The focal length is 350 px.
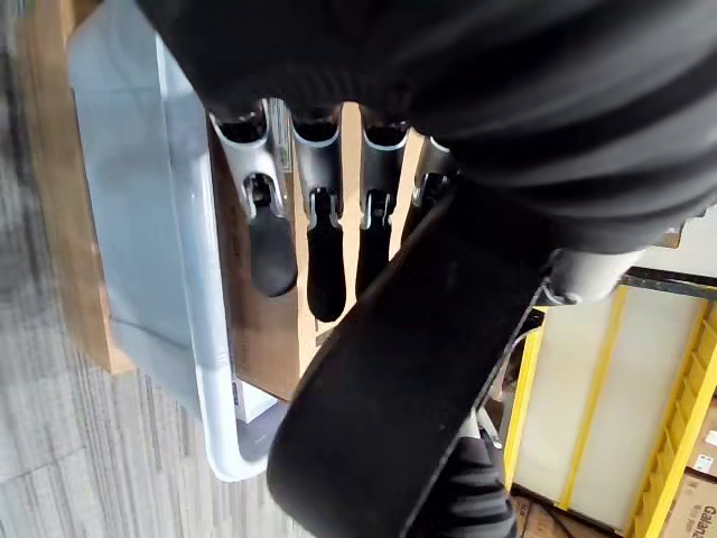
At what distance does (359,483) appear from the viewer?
0.271ft

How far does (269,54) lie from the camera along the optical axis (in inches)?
2.66

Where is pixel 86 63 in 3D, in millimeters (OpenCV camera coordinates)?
(-292, -235, 368)

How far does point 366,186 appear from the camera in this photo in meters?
0.139

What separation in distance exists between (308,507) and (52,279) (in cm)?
74.5

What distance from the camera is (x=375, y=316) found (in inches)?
3.76

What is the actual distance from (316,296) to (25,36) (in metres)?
0.580

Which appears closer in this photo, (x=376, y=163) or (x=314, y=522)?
(x=314, y=522)

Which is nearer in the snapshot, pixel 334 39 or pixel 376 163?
pixel 334 39

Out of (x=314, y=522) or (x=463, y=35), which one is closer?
(x=463, y=35)

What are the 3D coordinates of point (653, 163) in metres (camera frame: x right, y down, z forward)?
(0.047, -0.020, 0.057)

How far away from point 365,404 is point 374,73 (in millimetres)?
72

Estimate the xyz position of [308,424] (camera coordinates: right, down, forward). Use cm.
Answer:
(-1.4, 3.4, 8.9)

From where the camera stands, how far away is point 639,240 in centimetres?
8.1

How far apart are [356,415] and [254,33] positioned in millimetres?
82

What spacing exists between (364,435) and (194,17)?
0.093m

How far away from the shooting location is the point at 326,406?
8.9cm

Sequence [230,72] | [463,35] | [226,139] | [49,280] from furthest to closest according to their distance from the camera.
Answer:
[49,280], [226,139], [230,72], [463,35]

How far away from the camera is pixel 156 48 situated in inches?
10.55

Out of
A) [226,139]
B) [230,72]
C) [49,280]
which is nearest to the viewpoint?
[230,72]

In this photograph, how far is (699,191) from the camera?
0.063 meters

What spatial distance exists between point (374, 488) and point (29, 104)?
0.679m

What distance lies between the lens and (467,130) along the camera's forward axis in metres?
0.064
